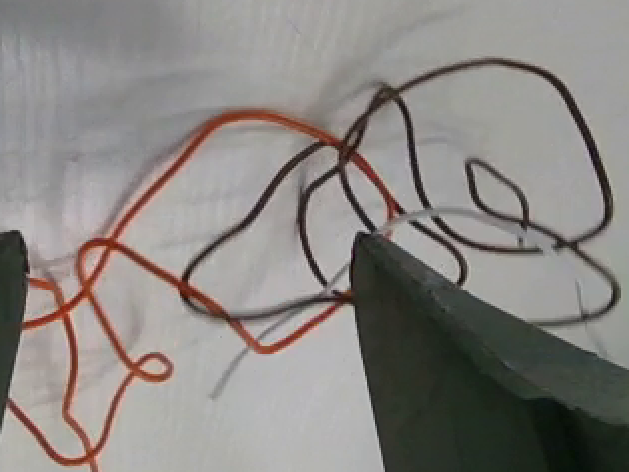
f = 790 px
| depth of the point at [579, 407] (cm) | 7 |
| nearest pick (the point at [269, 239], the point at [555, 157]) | point at [269, 239] |
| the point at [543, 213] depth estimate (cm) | 28 |
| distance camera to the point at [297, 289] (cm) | 23 |
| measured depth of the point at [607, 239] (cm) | 33 |
